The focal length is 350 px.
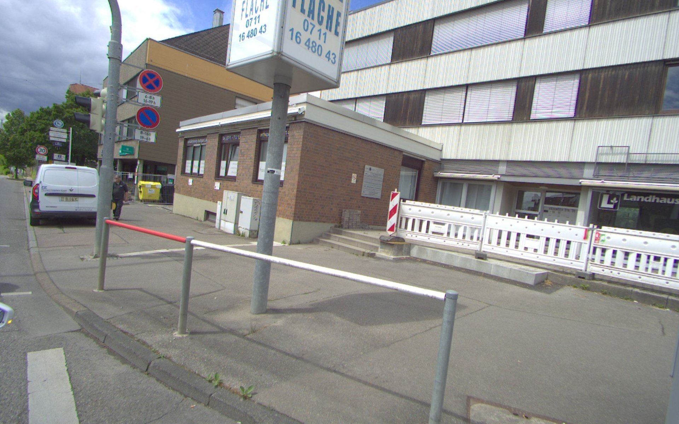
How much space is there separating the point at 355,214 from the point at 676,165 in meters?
9.54

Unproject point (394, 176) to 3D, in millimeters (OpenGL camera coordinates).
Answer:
(2022, 1632, -13153)

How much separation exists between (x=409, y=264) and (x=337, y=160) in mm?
4338

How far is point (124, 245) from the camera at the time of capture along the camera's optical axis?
801 centimetres

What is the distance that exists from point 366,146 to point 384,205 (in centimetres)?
225

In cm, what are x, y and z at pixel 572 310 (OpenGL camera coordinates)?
(377, -139, -568)

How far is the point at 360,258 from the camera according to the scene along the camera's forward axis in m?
9.01

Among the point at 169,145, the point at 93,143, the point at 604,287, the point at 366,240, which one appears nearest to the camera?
the point at 604,287

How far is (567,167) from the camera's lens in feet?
39.5

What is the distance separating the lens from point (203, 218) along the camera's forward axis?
15304mm

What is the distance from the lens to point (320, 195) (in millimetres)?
10827

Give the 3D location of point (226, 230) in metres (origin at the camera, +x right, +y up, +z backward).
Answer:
(-4.10, -0.32, -12.48)

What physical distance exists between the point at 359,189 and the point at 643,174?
8761 millimetres

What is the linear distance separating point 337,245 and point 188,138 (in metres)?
11.3

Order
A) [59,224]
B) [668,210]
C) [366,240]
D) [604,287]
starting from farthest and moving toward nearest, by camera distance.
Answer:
[668,210]
[59,224]
[366,240]
[604,287]

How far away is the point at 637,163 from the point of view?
10.8 meters

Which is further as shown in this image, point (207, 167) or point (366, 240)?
point (207, 167)

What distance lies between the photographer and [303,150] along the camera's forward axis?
10.2 meters

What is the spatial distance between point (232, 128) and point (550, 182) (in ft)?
38.5

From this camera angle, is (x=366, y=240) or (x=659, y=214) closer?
(x=366, y=240)

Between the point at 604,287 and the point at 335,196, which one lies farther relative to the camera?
the point at 335,196

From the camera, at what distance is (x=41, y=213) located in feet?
32.3

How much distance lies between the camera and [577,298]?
6588 millimetres
